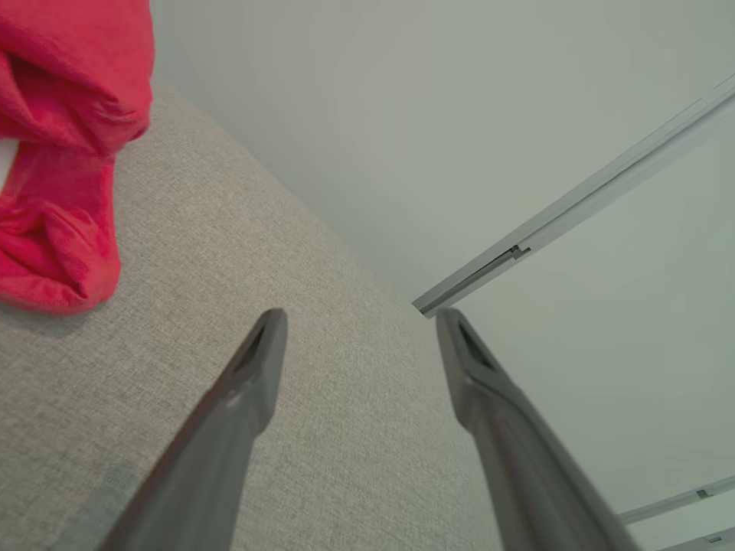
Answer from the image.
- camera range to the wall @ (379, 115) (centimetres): 63.1
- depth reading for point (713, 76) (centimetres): 56.7
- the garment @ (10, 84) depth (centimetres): 12.2
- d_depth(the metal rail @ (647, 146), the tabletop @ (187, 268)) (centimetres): 40.5
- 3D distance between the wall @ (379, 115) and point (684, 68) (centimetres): 48.2
